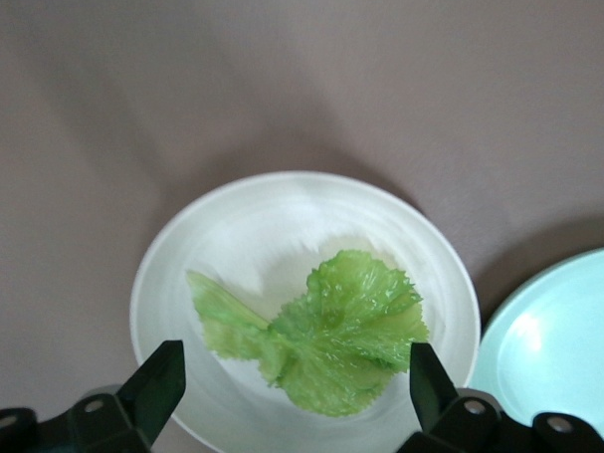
the blue plate at (558, 348) from gripper fingertips: 0.205 metres
gap fingertips the green lettuce at (334, 345): 0.106 metres
